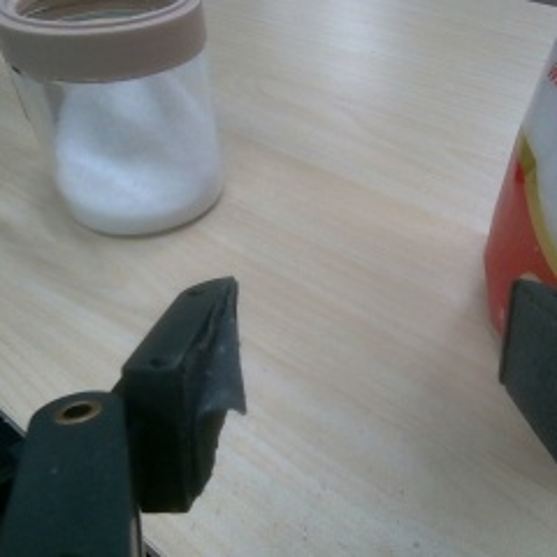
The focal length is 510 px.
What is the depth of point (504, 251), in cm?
18.0
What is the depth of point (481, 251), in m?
0.235
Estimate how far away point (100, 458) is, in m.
0.057
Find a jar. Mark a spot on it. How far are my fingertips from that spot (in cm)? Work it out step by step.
Where the fingertips would meet: at (363, 307), depth: about 11.2 cm
Jar: at (105, 56), depth: about 17.7 cm
Ahead = object depth - fingertip depth = 17.7 - 11.2 = 6.5 cm
Right of the fingertips: about -8.6 cm
Down from the fingertips: about -8.4 cm
Total distance = sqrt(ahead^2 + right^2 + down^2) = sqrt(6.5^2 + (-8.6)^2 + (-8.4)^2) = 13.7 cm
